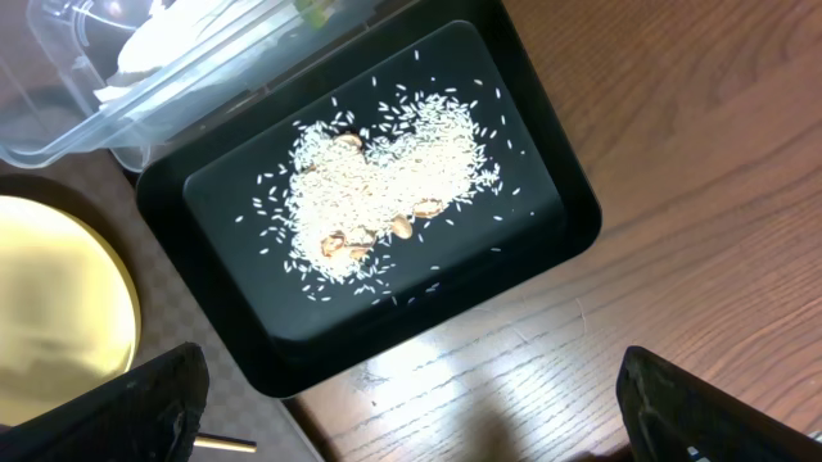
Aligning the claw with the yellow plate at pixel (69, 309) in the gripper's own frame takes 0.273 meters to the left and 0.126 meters down.
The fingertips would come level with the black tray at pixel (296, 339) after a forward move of 0.194 meters.
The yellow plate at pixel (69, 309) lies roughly 0.362 meters from the fingertips.
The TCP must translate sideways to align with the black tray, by 0.090 meters to the left.
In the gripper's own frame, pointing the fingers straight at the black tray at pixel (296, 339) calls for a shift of 0.090 meters to the left and 0.147 meters down.
